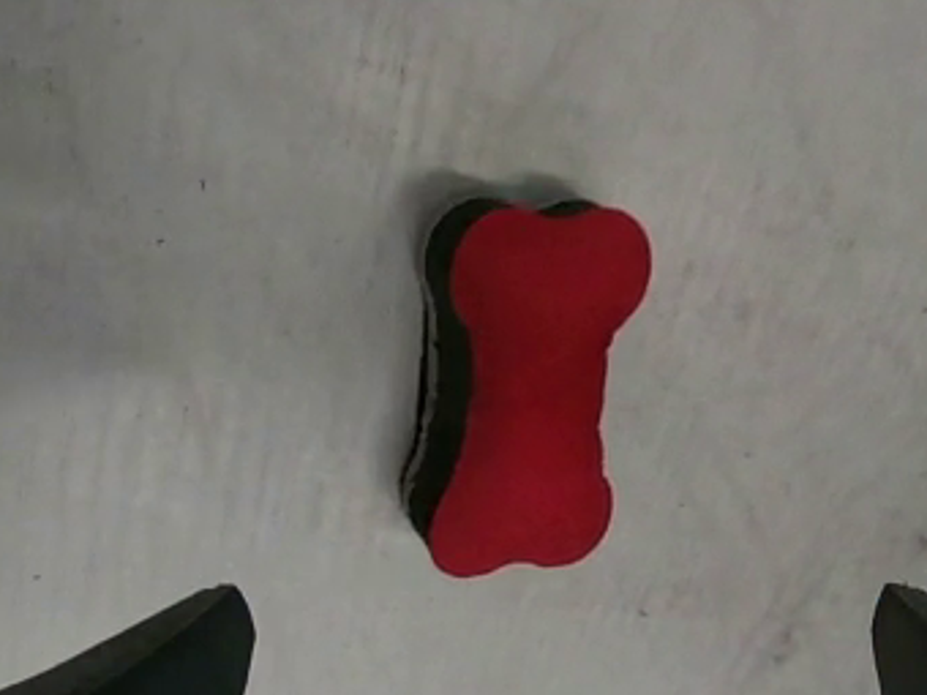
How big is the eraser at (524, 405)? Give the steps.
True size ≈ 6.7 cm
Edges: (511, 561), (541, 211)
Size in pixels = √((541 - 511)² + (561 - 211)²) = 351 px
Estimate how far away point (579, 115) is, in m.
0.20
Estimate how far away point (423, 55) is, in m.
0.18
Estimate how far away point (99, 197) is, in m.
0.17
